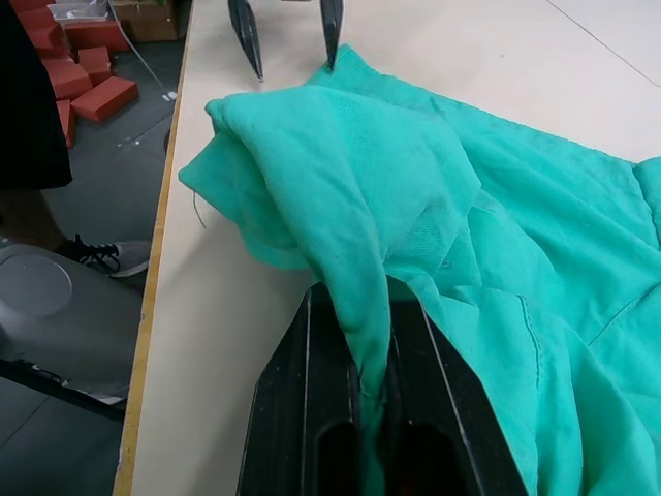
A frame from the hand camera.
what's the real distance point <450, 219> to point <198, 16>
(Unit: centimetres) Approximately 33 cm.
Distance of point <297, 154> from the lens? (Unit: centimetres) Approximately 7 cm.
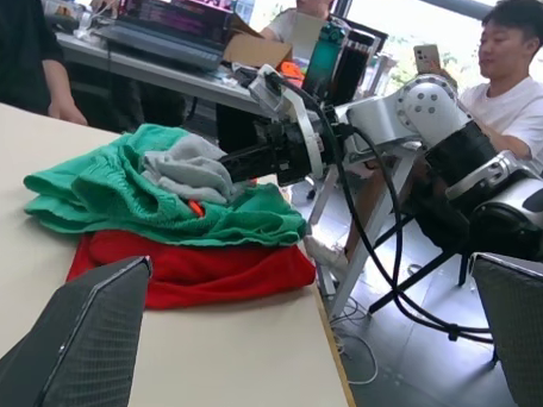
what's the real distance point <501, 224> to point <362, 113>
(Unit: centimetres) Approximately 16 cm.
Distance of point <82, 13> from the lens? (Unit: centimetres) Approximately 118 cm.
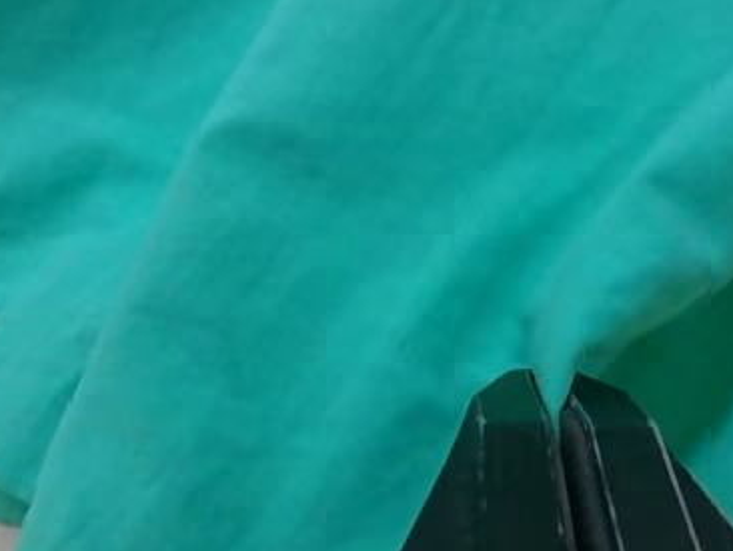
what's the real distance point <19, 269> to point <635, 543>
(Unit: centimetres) Approximately 11 cm.
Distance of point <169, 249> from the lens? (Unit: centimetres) Approximately 11 cm.
